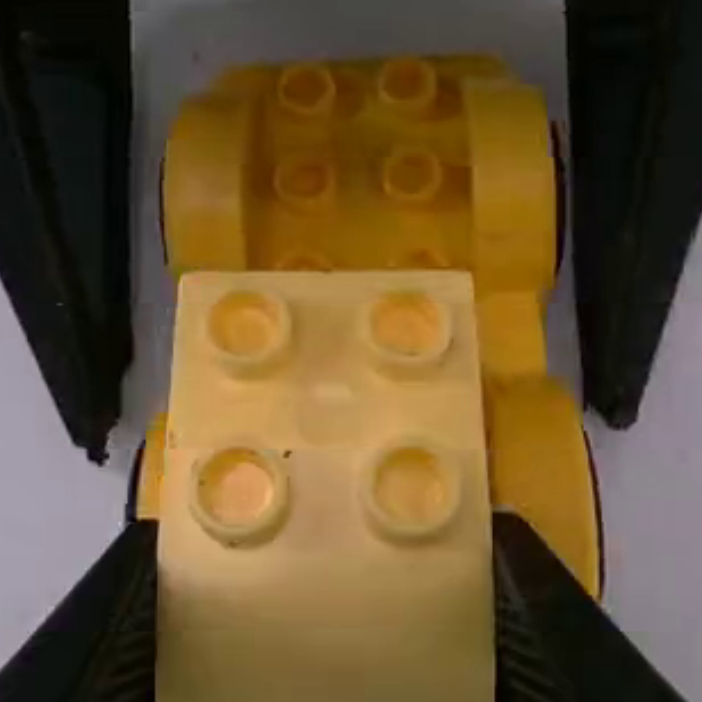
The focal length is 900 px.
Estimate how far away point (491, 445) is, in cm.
10.7
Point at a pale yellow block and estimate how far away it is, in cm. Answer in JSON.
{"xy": [324, 627], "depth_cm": 8.4}
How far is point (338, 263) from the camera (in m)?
0.131
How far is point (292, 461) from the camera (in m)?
0.089
